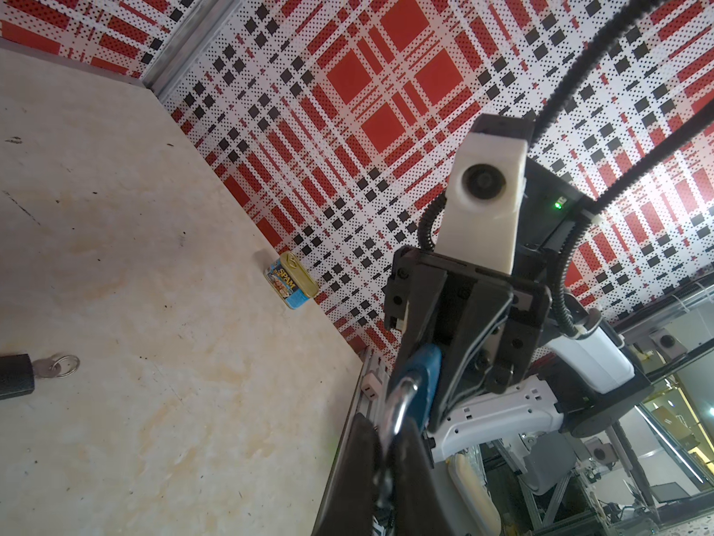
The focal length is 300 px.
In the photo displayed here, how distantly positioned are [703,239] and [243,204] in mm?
1010

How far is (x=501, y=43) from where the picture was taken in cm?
54.3

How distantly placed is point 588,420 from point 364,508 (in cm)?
46.6

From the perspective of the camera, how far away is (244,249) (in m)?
0.601

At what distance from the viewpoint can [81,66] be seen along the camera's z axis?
0.542m

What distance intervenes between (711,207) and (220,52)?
41.29 inches

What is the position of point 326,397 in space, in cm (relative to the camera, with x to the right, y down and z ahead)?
(-5.1, 21.9, 55.5)

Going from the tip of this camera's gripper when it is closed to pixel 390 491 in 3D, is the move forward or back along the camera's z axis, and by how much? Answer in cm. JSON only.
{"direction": "back", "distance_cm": 2.2}

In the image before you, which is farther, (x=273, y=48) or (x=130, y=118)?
(x=273, y=48)

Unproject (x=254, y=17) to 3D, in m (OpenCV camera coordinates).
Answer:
(-0.203, -0.469, 0.621)

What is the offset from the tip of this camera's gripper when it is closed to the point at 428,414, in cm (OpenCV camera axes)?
(2.1, 0.5, 2.6)

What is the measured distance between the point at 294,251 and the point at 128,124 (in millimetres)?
365

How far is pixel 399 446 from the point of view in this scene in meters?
0.080

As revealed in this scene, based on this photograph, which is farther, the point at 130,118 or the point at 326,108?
the point at 326,108

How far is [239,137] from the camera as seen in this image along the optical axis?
2.290ft

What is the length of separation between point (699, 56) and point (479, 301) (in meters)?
0.737

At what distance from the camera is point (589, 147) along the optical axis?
1.835 ft

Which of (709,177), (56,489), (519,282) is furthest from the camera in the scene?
(709,177)

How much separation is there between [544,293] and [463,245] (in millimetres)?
55

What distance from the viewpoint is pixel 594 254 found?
0.615 metres

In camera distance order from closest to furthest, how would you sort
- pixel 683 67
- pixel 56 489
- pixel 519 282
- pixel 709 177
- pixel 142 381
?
pixel 519 282 < pixel 56 489 < pixel 142 381 < pixel 683 67 < pixel 709 177

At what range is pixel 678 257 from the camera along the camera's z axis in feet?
1.911

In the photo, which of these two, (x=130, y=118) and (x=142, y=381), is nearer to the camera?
(x=142, y=381)

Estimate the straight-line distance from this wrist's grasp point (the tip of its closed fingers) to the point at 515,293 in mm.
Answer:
129

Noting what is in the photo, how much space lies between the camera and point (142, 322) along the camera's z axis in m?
0.377

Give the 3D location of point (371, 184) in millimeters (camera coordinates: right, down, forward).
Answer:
(37, -174, 669)

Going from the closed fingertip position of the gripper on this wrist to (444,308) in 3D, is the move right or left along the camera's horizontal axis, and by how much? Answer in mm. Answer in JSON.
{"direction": "right", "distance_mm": 46}
